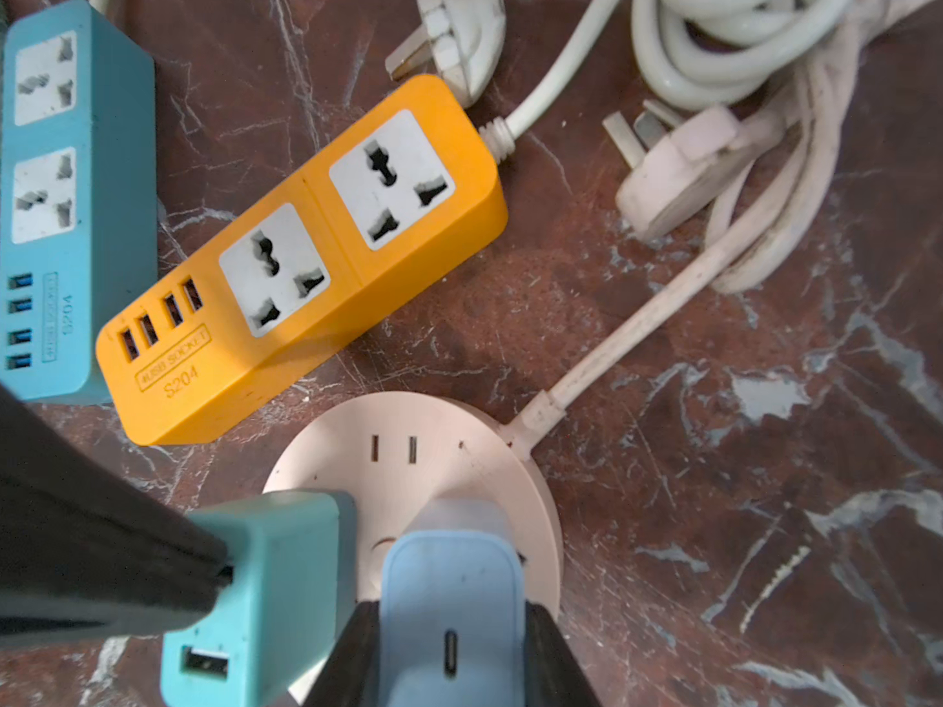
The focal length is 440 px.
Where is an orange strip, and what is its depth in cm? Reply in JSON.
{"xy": [310, 263], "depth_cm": 14.8}
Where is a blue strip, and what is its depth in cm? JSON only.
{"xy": [70, 203], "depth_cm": 17.7}
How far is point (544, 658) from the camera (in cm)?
7.5
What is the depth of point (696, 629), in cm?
13.9
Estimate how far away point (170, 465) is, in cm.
19.0
